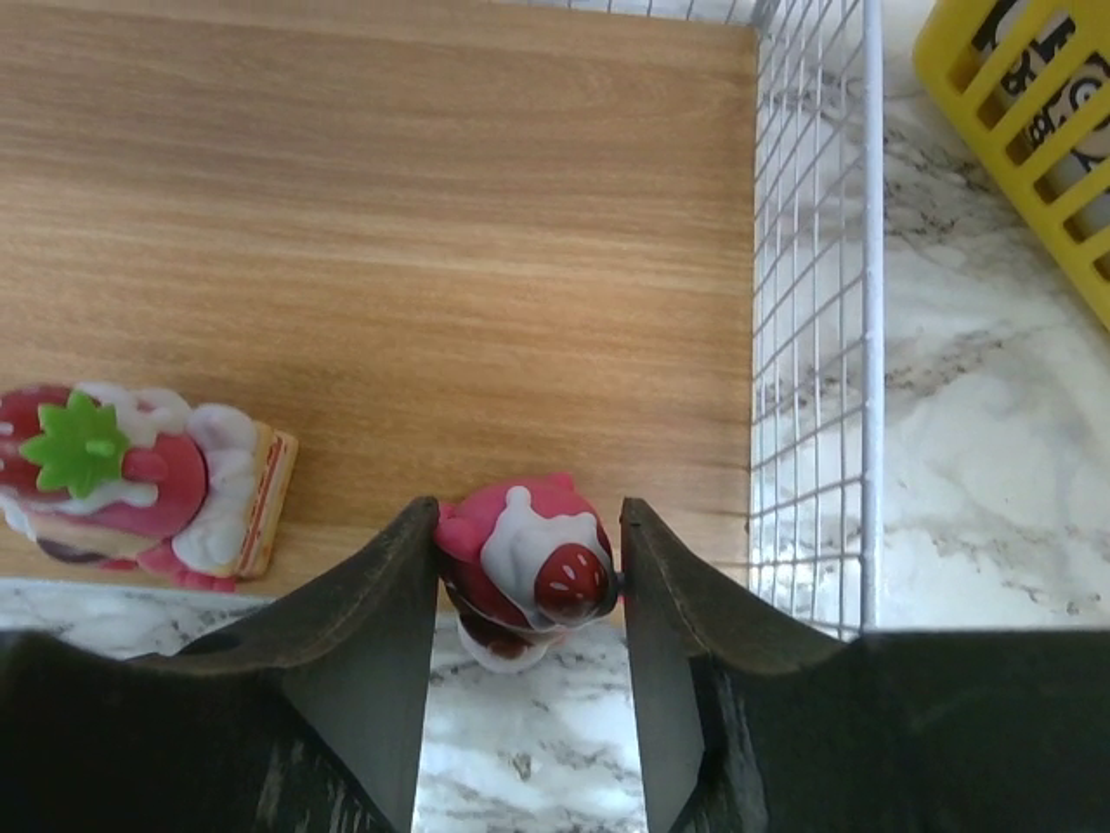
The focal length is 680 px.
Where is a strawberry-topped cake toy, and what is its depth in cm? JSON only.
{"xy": [526, 564], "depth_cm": 13.0}
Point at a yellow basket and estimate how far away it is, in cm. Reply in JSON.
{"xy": [1015, 70], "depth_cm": 18.7}
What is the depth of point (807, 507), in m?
0.200
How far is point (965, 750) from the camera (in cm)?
3.0
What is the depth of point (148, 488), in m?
0.132
